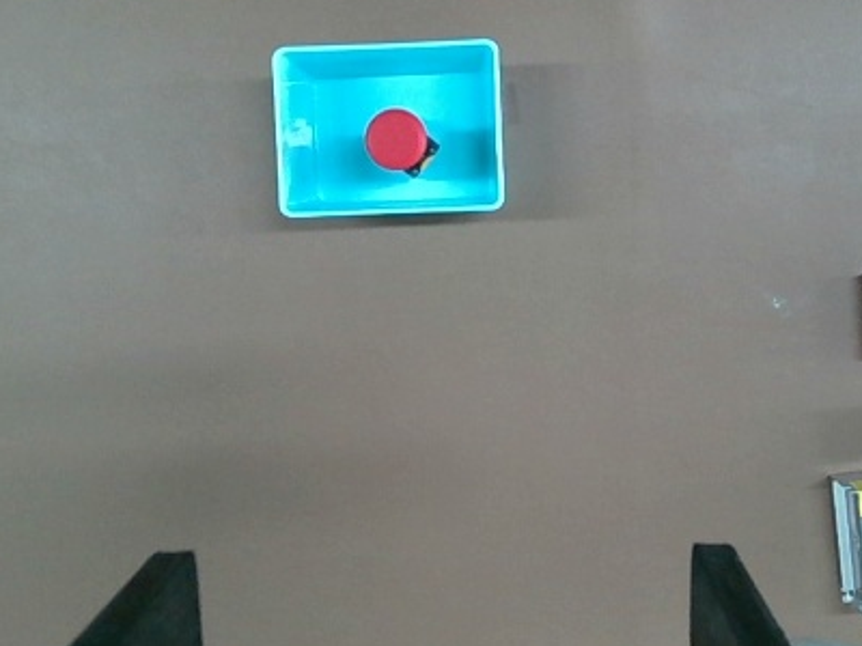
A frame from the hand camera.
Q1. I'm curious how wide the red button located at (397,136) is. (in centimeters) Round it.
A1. 4 centimeters or so.

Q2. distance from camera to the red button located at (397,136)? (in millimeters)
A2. Roughly 522 millimeters from the viewpoint.

